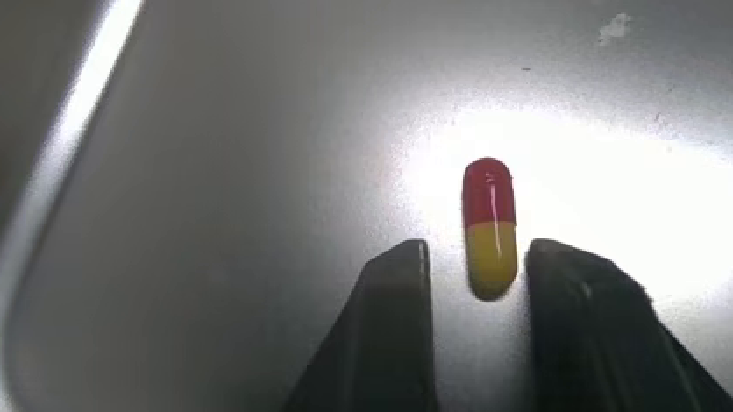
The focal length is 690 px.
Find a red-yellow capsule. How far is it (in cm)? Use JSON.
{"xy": [486, 183], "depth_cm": 10.4}
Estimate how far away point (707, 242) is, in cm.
10.3
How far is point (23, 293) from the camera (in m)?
0.105
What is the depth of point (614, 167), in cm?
10.8
